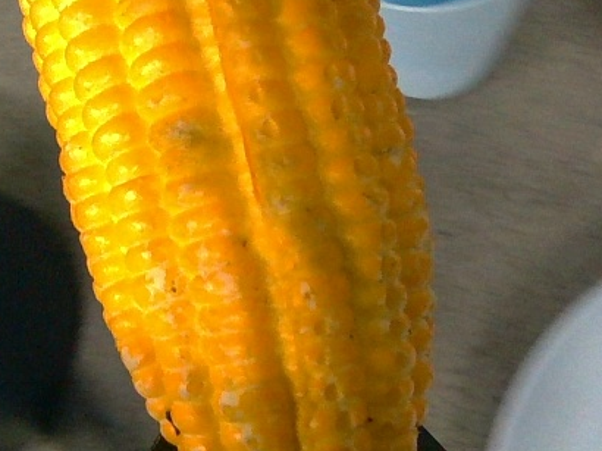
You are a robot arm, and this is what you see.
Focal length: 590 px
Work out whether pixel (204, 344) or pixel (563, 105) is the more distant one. Pixel (563, 105) is further away.
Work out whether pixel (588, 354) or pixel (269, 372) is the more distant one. Pixel (588, 354) is further away.
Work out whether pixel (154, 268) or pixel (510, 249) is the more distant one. Pixel (510, 249) is further away.
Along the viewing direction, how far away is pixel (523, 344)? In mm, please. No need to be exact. Estimated at 234 mm.
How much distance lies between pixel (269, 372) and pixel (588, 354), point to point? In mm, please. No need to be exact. Around 176 mm.
